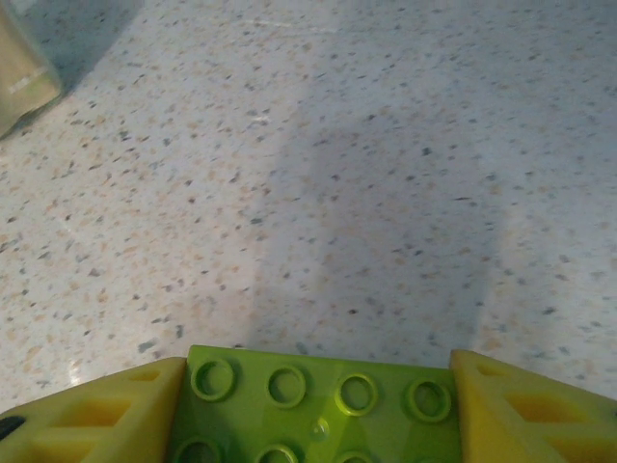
Operator: Which lies at the greater depth: the spot at pixel [159, 62] or the spot at pixel [192, 172]?
Robot: The spot at pixel [159, 62] lies farther out.
Operator: Report the depth value at the spot at pixel [366, 204].
Robot: About 14.0 centimetres.
Operator: how far away is the spot at pixel [432, 163] from the camera in this shot
Robot: Estimated at 15.0 centimetres.
Operator: Which is nearest the camera out of the spot at pixel [123, 104] and the spot at pixel [294, 368]?
Robot: That's the spot at pixel [294, 368].
Operator: distance camera the spot at pixel [253, 99]
Robot: Estimated at 16.3 centimetres.
